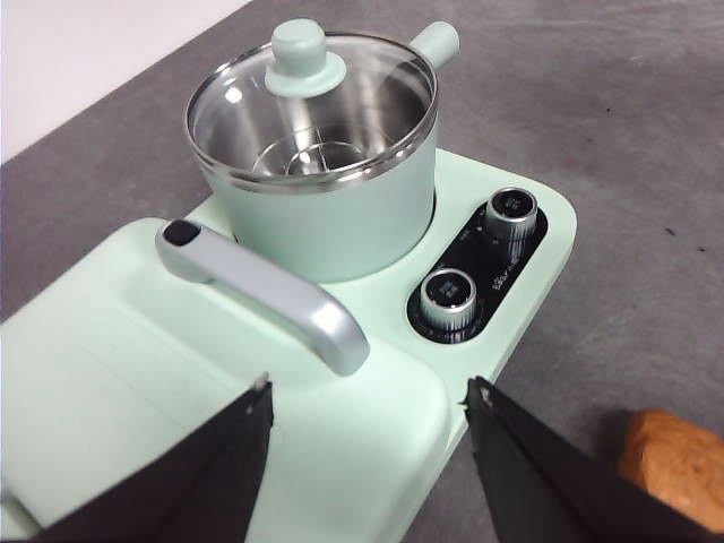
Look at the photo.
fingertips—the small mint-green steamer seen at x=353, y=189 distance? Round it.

7 inches.

